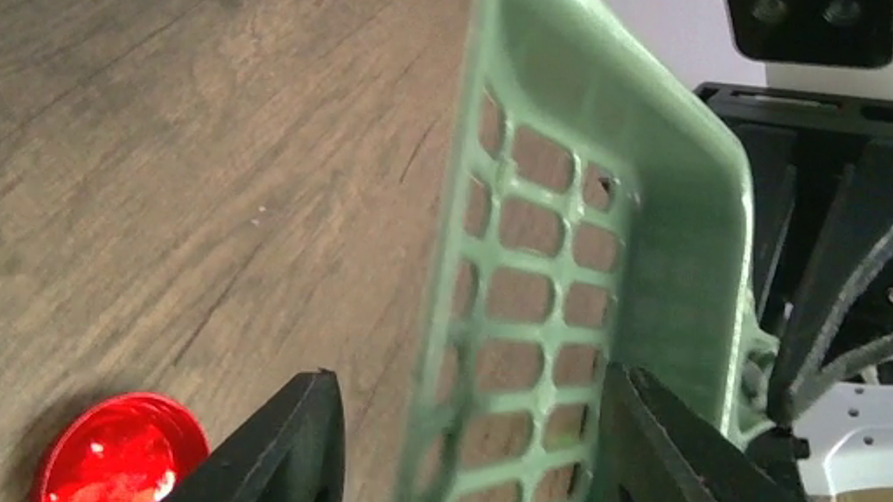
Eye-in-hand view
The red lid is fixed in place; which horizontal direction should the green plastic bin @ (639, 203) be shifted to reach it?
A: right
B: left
B: left
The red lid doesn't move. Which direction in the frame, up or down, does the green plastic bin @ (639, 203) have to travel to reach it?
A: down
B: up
A: down
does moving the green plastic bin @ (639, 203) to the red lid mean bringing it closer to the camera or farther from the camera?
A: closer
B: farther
B: farther
